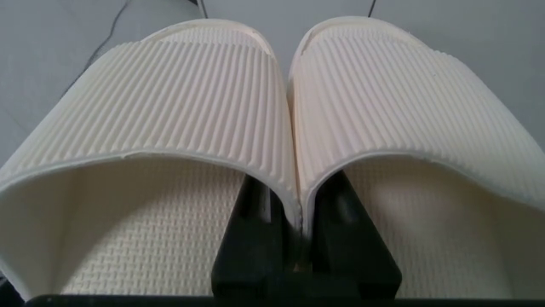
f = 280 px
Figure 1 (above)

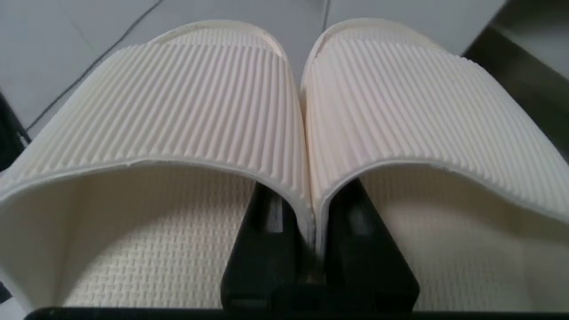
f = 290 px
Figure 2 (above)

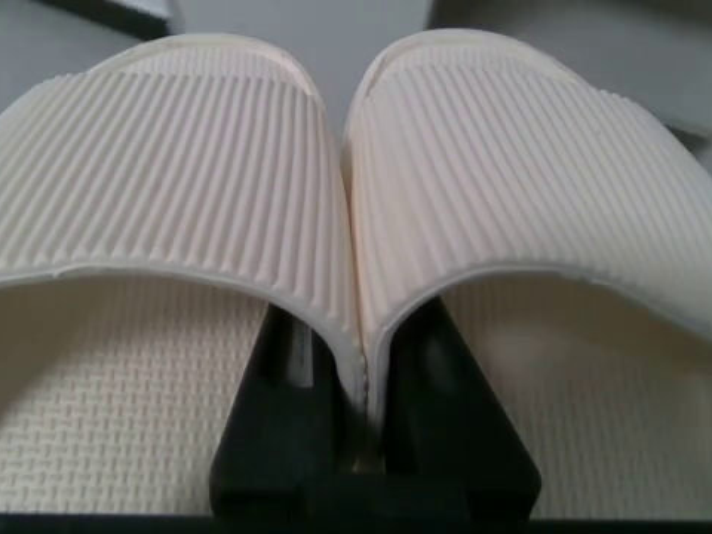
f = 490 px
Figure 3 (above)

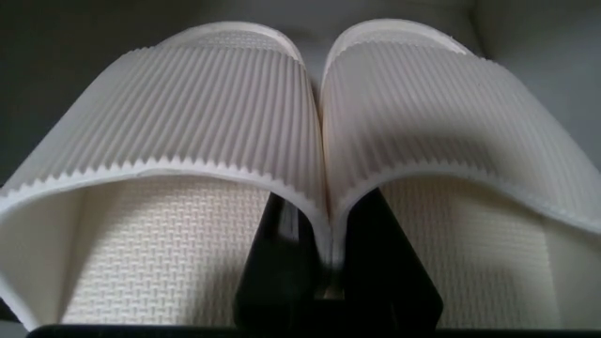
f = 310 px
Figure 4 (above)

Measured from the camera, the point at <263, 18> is 26 centimetres away.
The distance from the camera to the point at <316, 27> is 25 centimetres.
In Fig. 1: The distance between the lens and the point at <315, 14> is 29 centimetres.
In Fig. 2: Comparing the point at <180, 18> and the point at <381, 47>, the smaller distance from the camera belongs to the point at <381, 47>.
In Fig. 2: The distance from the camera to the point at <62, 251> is 12 centimetres.
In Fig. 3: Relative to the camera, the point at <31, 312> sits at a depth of 12 centimetres.
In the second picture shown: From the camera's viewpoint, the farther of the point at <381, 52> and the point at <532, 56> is the point at <532, 56>.
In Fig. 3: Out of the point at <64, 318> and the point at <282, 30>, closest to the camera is the point at <64, 318>.
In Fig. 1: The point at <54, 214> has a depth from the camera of 12 centimetres.
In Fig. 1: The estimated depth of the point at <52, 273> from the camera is 12 centimetres.
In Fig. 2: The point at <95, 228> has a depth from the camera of 12 centimetres.
